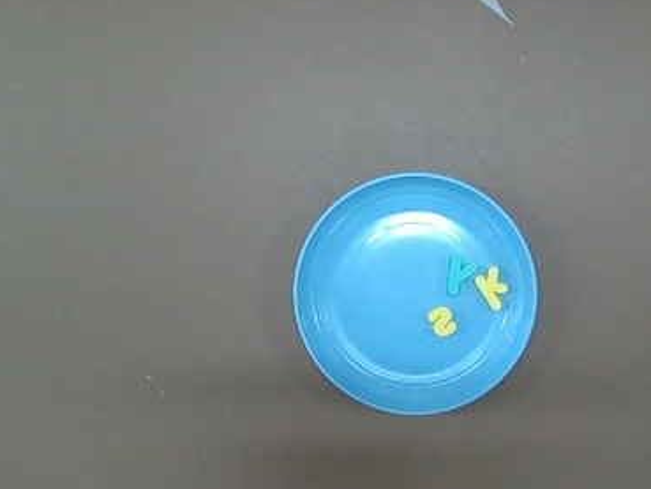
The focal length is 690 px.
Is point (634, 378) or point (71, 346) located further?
point (71, 346)

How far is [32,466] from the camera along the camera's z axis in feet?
2.027

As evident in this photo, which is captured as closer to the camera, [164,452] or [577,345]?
[577,345]

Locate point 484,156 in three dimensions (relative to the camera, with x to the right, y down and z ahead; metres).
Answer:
(0.134, -0.074, 0.568)

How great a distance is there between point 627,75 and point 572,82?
46mm

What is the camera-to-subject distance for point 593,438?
55.8cm

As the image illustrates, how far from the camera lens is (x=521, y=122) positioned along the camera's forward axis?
56.4 centimetres

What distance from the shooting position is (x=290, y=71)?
0.587m

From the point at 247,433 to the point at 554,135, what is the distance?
36.5 cm

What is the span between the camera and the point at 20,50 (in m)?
0.615

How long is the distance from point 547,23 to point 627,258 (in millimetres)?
208

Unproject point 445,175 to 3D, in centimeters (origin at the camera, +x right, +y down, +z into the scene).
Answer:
(10.2, -5.8, 57.2)

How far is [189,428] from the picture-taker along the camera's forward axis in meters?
0.600

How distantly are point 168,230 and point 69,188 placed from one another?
9.3cm

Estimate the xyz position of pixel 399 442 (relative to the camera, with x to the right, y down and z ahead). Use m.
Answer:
(0.064, 0.170, 0.578)

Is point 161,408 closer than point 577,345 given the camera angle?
No

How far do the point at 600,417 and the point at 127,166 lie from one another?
45.7cm

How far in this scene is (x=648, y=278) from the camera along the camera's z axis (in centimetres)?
55.2

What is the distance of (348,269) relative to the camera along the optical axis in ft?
1.879

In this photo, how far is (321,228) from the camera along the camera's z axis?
1.844ft

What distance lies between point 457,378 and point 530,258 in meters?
0.116
